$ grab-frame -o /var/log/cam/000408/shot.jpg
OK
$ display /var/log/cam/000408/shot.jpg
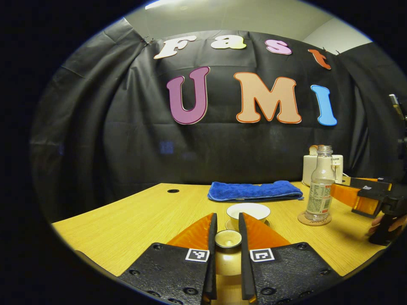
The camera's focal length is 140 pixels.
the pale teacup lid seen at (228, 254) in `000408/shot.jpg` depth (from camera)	2.7 in
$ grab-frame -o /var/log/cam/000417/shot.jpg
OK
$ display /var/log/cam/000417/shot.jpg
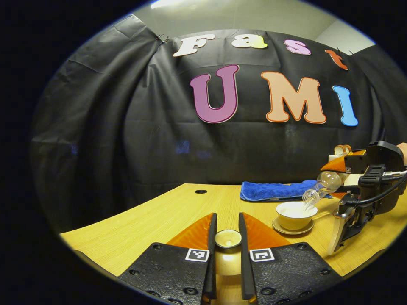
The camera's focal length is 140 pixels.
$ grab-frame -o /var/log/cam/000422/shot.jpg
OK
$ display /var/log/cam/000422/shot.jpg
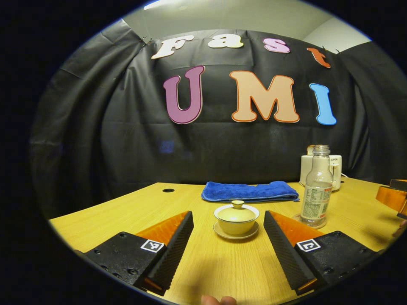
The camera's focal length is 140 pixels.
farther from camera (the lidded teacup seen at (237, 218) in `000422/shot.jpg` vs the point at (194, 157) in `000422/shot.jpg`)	The point at (194, 157) in `000422/shot.jpg`
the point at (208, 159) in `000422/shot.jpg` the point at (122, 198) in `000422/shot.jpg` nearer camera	The point at (122, 198) in `000422/shot.jpg`
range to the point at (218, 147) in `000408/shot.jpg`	25.5 in
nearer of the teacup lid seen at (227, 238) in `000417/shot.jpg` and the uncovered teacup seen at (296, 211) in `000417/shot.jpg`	The teacup lid
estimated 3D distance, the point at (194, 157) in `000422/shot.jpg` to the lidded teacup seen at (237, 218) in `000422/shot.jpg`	19.0 in
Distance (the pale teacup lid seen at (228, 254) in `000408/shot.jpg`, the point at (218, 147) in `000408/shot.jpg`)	23.4 in
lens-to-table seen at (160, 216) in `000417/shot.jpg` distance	12.4 in
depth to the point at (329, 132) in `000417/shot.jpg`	18.4 in
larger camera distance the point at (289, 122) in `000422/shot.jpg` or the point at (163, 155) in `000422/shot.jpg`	The point at (163, 155) in `000422/shot.jpg`
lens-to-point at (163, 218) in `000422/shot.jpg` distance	12.0 in
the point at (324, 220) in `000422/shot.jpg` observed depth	6.9 in
